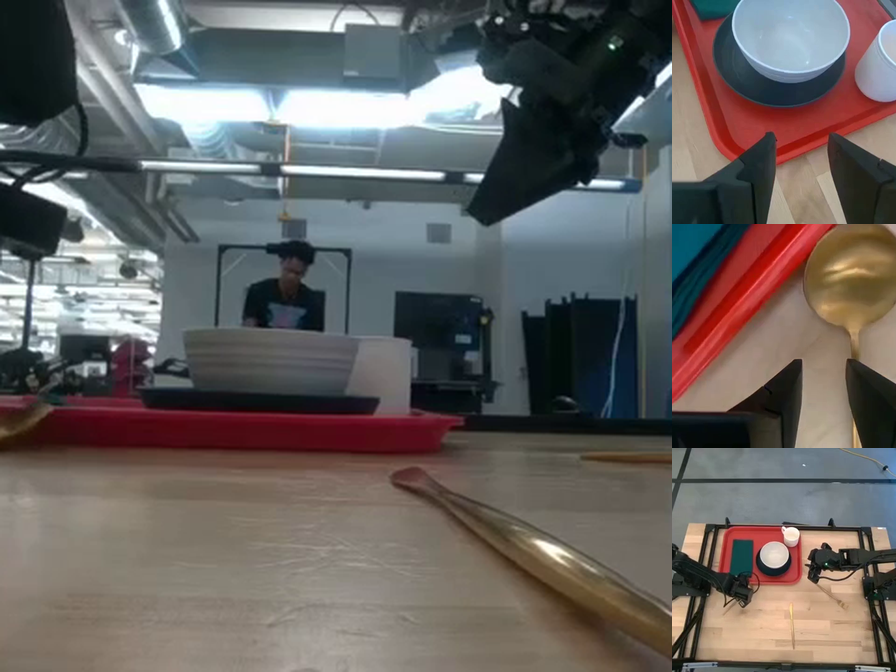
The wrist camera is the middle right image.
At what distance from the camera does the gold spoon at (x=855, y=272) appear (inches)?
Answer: That's 4.0 in.
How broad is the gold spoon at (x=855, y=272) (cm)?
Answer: Close to 4.8 cm.
